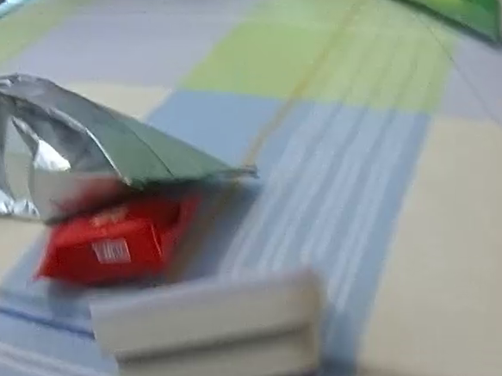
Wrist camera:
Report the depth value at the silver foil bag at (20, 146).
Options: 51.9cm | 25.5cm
25.5cm
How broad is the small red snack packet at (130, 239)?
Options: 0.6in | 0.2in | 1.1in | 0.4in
1.1in
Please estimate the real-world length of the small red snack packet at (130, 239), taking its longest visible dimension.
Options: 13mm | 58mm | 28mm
58mm
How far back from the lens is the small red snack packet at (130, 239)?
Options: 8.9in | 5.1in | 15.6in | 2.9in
8.9in
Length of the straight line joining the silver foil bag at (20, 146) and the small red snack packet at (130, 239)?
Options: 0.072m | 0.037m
0.072m
